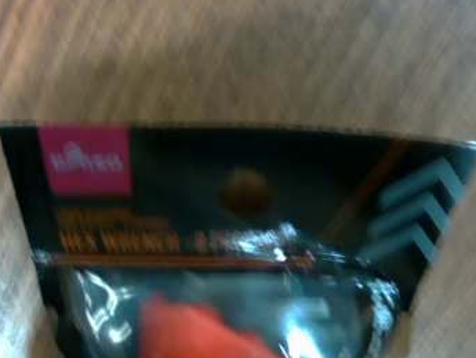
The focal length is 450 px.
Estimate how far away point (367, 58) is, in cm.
8.9
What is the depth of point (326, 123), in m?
0.092
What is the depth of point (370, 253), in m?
0.090
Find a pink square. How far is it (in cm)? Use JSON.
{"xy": [86, 151], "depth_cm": 7.3}
